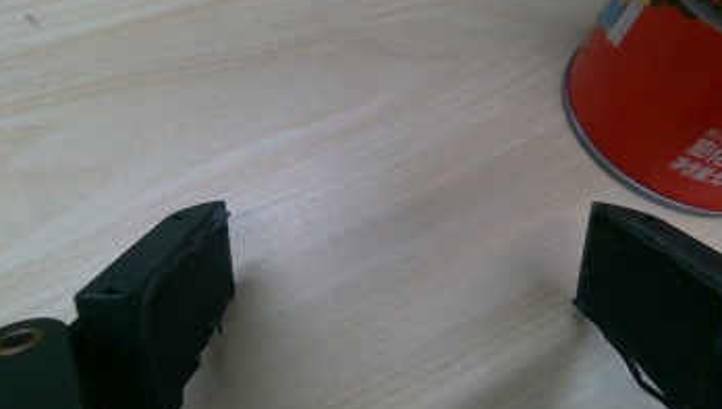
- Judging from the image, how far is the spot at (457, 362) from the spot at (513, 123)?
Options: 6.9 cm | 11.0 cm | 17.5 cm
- 6.9 cm
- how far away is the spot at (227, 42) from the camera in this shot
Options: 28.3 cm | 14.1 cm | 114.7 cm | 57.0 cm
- 14.1 cm
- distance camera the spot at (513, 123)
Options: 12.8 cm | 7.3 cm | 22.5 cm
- 12.8 cm
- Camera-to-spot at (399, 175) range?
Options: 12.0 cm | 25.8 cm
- 12.0 cm
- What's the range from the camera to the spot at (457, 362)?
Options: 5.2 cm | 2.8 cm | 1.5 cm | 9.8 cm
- 9.8 cm
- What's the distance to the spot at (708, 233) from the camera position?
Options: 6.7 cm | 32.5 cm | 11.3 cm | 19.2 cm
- 11.3 cm
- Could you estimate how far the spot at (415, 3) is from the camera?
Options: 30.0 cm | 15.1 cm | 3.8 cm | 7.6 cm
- 15.1 cm
